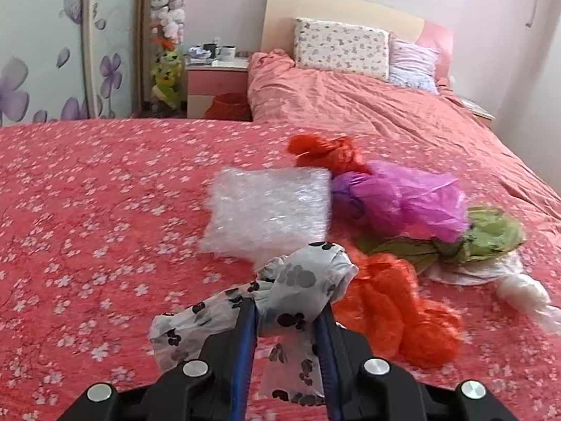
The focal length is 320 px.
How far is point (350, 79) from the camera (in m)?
1.819
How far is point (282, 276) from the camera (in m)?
0.115
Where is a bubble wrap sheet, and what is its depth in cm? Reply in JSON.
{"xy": [273, 212], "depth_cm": 24.6}
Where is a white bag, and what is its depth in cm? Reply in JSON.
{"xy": [528, 295], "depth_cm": 22.1}
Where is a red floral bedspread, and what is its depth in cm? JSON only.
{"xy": [29, 253], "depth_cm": 20.7}
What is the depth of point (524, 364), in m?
0.197
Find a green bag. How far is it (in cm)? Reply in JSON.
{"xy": [486, 235], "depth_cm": 28.3}
